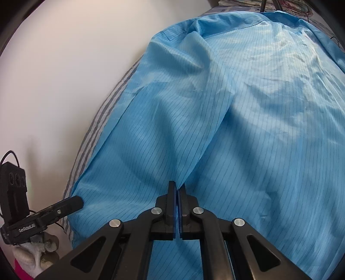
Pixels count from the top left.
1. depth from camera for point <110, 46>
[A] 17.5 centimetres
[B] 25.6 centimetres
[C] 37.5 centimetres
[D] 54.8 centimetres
[B]
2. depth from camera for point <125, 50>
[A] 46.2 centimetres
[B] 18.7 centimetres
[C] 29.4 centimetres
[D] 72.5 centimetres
[C]
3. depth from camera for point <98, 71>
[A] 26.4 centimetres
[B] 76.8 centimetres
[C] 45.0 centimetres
[A]
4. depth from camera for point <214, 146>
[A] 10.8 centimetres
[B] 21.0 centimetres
[A]
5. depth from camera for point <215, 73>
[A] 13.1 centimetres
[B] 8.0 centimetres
[A]
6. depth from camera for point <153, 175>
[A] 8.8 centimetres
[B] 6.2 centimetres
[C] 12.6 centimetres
[C]
